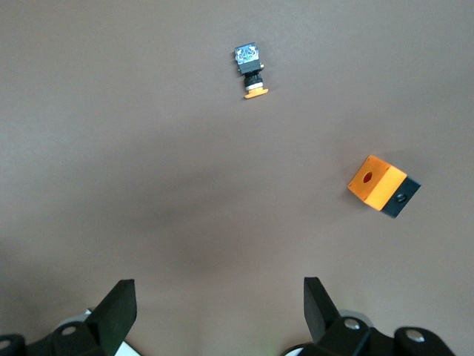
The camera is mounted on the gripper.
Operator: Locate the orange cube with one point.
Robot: <384, 185>
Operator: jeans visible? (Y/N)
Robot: N
